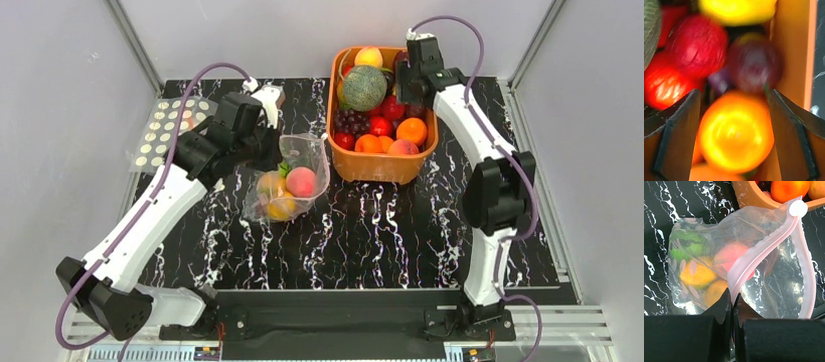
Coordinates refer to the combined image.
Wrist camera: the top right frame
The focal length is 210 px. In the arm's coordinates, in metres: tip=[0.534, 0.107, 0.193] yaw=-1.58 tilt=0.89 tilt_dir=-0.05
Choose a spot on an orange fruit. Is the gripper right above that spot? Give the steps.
Orange fruit: at (734, 134)
Going straight down, the gripper lands at: (730, 84)
Offset right in the picture ~ 0.002 m
Offset up in the picture ~ -0.046 m
Picture right, in the arm's axes = (cos(yaw), sin(yaw)) = (cos(-1.58), sin(-1.58)) = (-0.009, -1.000)
Picture up, in the arm's axes = (-sin(yaw), cos(yaw)) = (1.000, -0.009)
Move = offset right * picture right + offset up * picture up = 0.002 * (-0.009, -1.000) + (-0.046) * (1.000, -0.009) = (-0.046, -0.002) m
New position = tip + move = (0.534, 0.107) + (-0.046, -0.002) = (0.488, 0.105) m
Length of the move = sqrt((-0.046)**2 + (-0.002)**2) = 0.046 m
Lined up (within 0.02 m)? 0.046 >= 0.02, so no
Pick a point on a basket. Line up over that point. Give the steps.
Basket: at (795, 16)
Going straight down, the gripper lands at: (730, 84)
Offset right in the picture ~ 0.059 m
Offset up in the picture ~ 0.066 m
Picture right, in the arm's axes = (cos(yaw), sin(yaw)) = (cos(-1.58), sin(-1.58)) = (-0.009, -1.000)
Picture up, in the arm's axes = (-sin(yaw), cos(yaw)) = (1.000, -0.009)
Move = offset right * picture right + offset up * picture up = 0.059 * (-0.009, -1.000) + 0.066 * (1.000, -0.009) = (0.065, -0.060) m
New position = tip + move = (0.534, 0.107) + (0.065, -0.060) = (0.599, 0.047) m
Length of the move = sqrt(0.065**2 + (-0.060)**2) = 0.088 m
Lined up already (within 0.02 m)? 0.088 >= 0.02, so no
